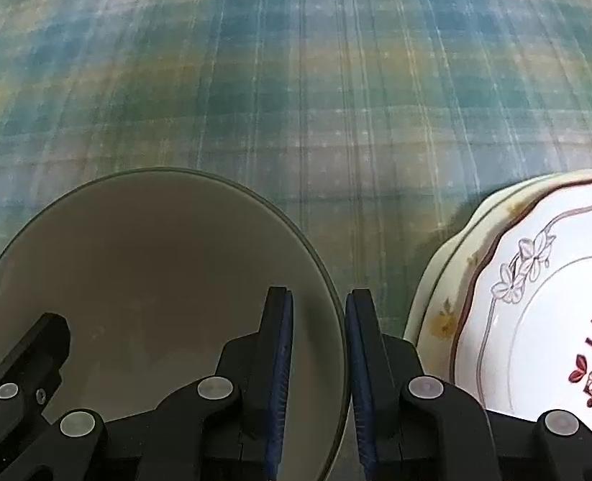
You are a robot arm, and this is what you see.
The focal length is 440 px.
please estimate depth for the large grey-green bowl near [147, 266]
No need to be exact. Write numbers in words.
Fifteen centimetres
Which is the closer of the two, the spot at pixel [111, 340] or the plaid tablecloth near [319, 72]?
The spot at pixel [111, 340]
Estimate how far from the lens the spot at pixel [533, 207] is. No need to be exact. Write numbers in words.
Seventeen centimetres
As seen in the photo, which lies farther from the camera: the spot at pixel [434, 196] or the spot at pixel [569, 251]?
The spot at pixel [434, 196]
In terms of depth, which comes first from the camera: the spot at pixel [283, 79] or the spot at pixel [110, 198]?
The spot at pixel [110, 198]
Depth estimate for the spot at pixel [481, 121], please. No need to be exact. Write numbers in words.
Twenty-five centimetres
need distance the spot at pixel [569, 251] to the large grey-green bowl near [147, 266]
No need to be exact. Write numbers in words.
Eighteen centimetres
